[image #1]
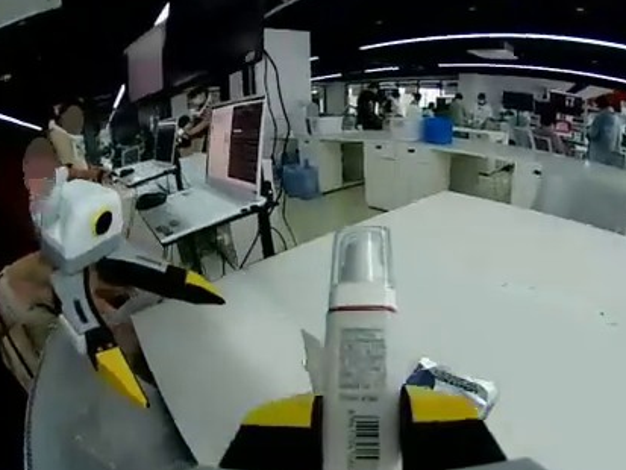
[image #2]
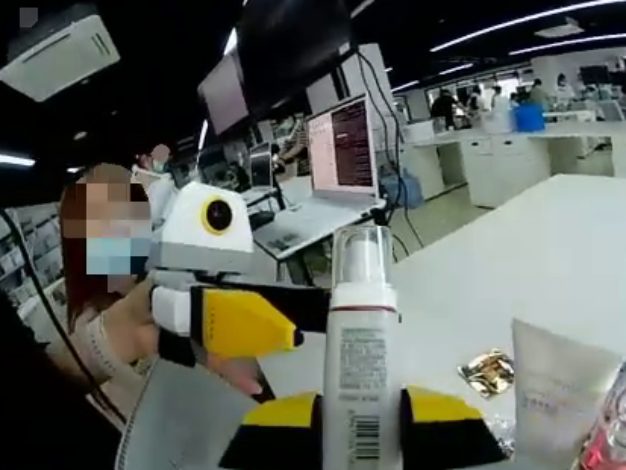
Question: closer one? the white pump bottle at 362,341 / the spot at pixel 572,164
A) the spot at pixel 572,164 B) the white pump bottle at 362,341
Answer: B

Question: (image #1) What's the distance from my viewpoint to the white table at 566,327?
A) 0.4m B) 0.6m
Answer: A

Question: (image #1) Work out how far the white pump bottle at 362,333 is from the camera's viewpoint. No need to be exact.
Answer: 0.1m

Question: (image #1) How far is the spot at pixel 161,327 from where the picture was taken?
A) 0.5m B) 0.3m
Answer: A

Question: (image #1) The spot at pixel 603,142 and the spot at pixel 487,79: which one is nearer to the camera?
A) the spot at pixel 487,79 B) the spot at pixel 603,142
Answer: B

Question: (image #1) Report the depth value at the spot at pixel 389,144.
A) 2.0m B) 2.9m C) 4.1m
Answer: B

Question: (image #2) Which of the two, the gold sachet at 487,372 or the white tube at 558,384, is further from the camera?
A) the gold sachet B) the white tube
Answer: A

